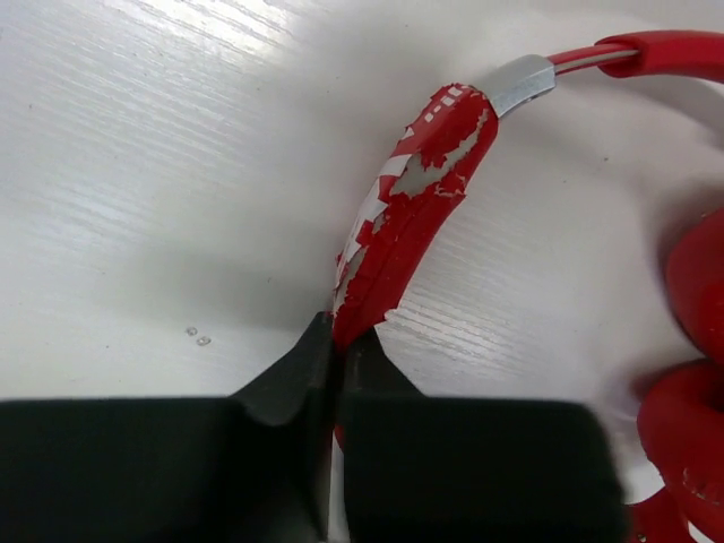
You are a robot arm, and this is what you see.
the surface at [377, 292] observed depth ... 0.113 m
distance between the surface at [377, 292] and the surface at [442, 165] ... 0.035 m
farther item, the surface at [410, 290] vs the surface at [351, 98] ... the surface at [410, 290]
the surface at [351, 98] / the surface at [369, 34] distance ... 0.017 m
more distant: the surface at [604, 367] or the surface at [686, 135] ... the surface at [604, 367]
the surface at [686, 135] / the surface at [410, 290] distance ... 0.100 m
